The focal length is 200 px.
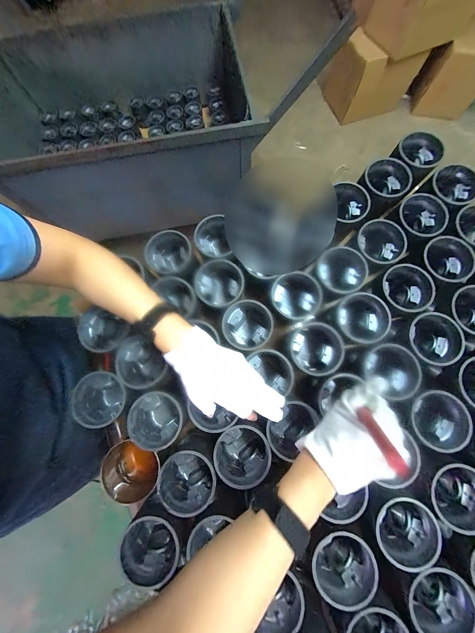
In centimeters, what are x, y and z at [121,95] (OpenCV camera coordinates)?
(-65.4, -125.1, 115.1)

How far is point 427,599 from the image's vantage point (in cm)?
31.4

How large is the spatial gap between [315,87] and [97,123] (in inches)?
58.71

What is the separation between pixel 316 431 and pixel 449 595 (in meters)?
0.35

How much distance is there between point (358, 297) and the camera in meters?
0.38

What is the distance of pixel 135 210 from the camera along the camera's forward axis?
3.521 feet

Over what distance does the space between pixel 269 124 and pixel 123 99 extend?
96.8cm

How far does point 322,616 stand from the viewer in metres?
0.33

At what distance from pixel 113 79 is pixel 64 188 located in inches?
30.25

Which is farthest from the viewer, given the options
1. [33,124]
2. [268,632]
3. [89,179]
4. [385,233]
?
[33,124]

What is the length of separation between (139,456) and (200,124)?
60.87 inches

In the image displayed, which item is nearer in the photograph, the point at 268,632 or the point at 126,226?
the point at 268,632

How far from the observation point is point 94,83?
44.63 inches

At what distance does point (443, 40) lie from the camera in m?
1.25

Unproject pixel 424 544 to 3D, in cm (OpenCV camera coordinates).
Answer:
(28.2, 34.3, 30.6)

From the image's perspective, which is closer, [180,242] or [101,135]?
[180,242]

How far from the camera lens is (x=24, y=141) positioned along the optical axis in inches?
44.36

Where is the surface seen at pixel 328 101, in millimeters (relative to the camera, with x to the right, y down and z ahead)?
(671, -1591, 1505)

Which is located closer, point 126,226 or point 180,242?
point 180,242

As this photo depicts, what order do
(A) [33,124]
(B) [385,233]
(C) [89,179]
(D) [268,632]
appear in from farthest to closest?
(A) [33,124] → (C) [89,179] → (B) [385,233] → (D) [268,632]

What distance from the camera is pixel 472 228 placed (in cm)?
41.8

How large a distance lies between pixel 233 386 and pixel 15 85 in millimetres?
1889

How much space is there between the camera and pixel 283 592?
1.027 feet
